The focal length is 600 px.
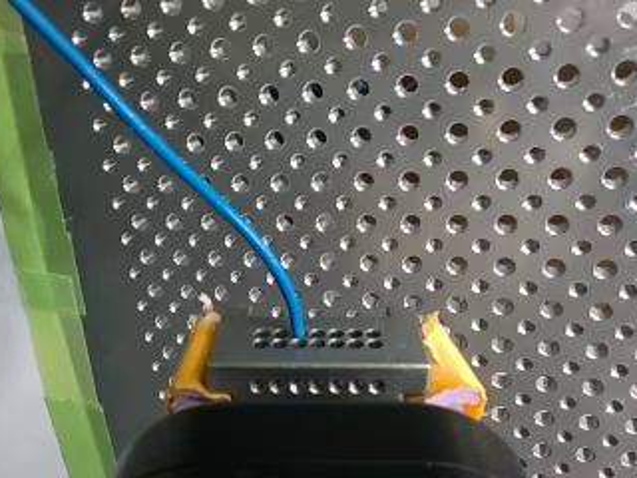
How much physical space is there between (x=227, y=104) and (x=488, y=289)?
0.146m

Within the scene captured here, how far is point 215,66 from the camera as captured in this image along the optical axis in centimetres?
26.7

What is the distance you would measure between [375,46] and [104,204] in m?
0.162

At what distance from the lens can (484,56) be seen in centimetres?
23.7

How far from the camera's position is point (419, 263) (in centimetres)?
28.3

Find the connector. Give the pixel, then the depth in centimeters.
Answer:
(319, 351), 11.2 centimeters

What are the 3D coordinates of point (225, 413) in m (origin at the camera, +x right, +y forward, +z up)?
(-0.013, 0.084, -0.025)

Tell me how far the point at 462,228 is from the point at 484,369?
0.073m

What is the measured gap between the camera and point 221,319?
12.3cm

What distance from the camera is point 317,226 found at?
285mm

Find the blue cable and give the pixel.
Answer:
(180, 166)

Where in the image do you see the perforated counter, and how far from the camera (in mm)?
(526, 200), 258 mm

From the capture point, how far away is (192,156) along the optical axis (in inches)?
11.32

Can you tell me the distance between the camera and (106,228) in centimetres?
31.8

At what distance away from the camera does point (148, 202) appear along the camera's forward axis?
12.02 inches

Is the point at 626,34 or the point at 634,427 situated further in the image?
the point at 634,427

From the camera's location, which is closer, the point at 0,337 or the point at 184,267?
the point at 184,267

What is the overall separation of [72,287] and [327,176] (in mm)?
169

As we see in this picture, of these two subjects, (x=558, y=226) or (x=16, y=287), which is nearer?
(x=558, y=226)

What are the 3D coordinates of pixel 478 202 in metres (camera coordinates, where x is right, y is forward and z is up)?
(0.070, 0.263, 0.016)
